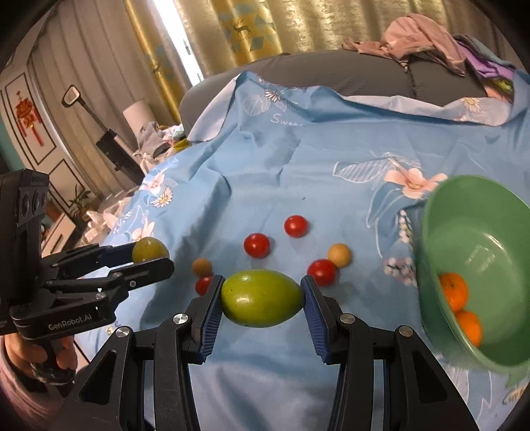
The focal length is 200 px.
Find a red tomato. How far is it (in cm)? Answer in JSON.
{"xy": [256, 244], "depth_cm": 23.7}
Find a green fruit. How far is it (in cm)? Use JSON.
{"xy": [256, 298], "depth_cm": 9.4}
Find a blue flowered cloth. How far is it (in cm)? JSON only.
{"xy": [278, 153], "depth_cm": 35.2}
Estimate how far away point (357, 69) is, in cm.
37.6
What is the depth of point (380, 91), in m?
0.377
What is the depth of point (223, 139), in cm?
51.2
